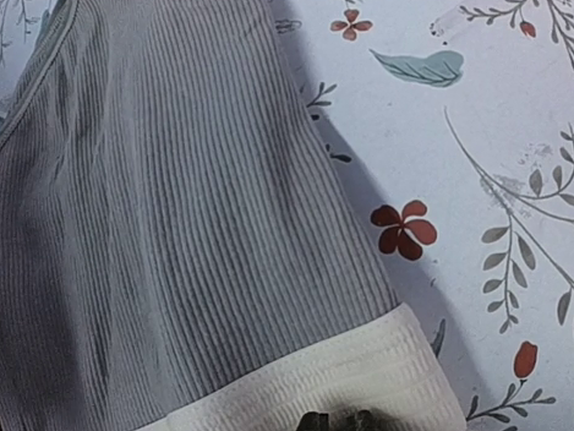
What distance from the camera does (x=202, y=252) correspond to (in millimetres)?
104

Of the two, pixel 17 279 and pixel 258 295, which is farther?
pixel 17 279

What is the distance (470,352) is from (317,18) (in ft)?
0.367

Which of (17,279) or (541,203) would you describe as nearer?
(541,203)

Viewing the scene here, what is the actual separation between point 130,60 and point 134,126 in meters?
0.028

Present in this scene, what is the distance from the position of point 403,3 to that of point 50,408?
175 millimetres

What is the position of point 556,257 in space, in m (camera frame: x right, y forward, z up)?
(0.070, 0.093, -0.011)

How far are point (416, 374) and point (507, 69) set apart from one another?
9.0 cm

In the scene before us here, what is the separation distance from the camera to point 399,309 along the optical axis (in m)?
0.091

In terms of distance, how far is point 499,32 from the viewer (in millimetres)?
110

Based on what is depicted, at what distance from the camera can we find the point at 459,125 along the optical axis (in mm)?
108

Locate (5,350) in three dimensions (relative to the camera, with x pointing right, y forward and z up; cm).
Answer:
(-9.9, 11.8, -4.6)

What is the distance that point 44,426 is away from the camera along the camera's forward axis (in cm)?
11.0

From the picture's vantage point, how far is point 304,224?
0.100m

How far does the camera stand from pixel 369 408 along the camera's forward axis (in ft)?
0.294

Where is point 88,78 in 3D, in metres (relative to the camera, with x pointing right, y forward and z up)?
(-0.074, 0.137, 0.050)

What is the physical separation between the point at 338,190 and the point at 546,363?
0.234 ft

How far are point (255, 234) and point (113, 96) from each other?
7.3 cm

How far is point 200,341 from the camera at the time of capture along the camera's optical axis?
98mm

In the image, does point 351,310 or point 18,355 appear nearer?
point 351,310

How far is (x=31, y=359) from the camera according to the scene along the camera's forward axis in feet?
0.381
